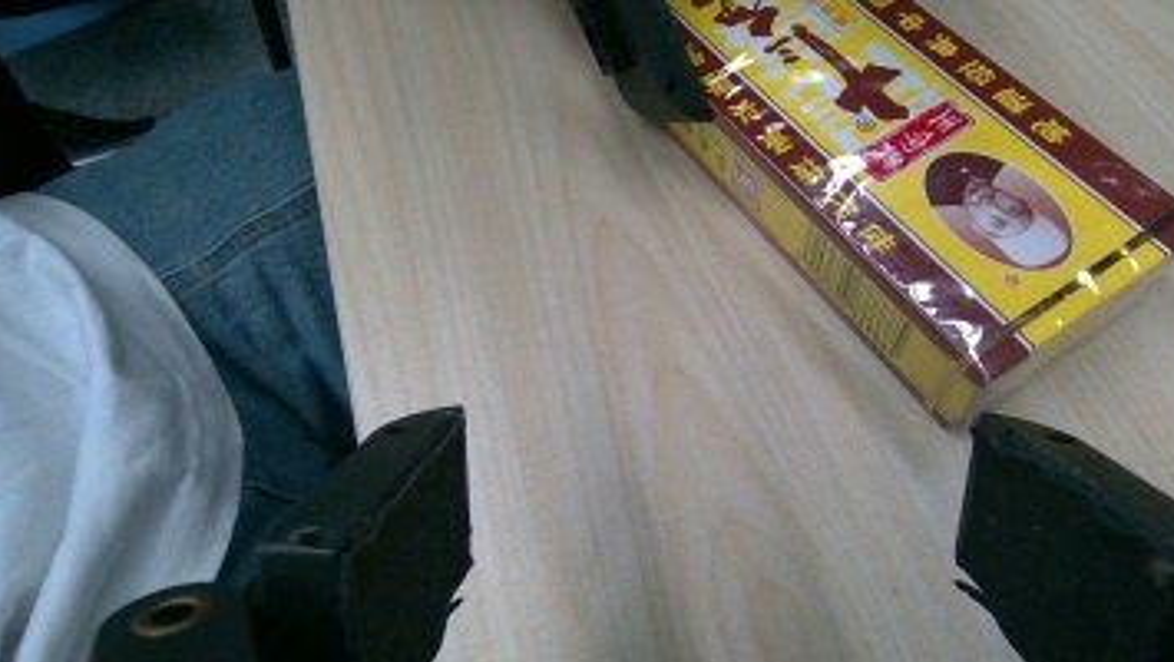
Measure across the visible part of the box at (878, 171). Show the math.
Physical span: about 6.2 cm
Endpoints: (789, 254), (995, 63)
Span in pixels = sqrt((995 - 789)^2 + (254 - 63)^2) = 281 px
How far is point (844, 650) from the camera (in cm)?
13.3
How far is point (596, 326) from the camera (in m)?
0.167
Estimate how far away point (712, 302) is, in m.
0.167
